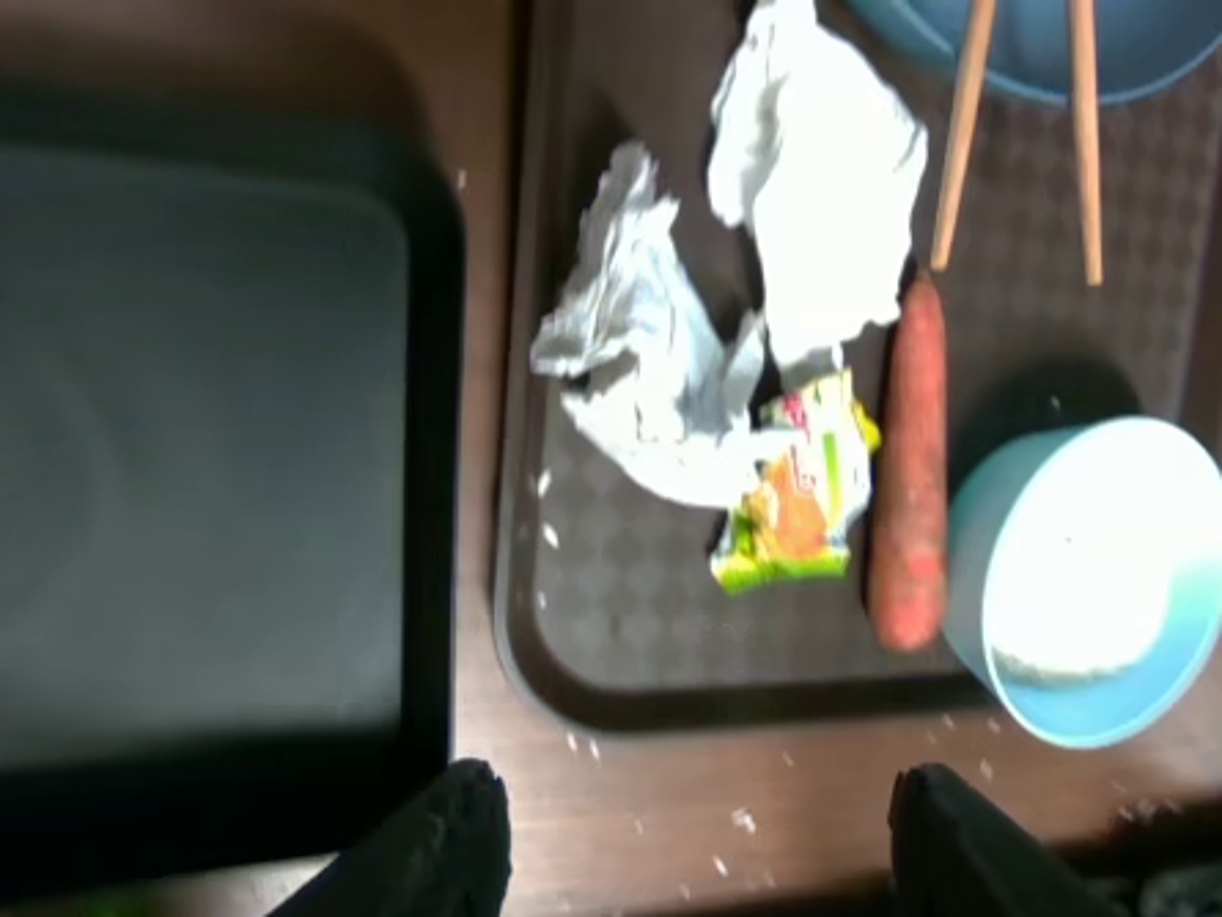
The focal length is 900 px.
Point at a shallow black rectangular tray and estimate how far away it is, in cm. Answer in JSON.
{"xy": [113, 470], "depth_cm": 23.0}
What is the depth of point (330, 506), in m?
0.252
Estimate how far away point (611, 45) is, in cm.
26.1
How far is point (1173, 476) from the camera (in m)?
0.331
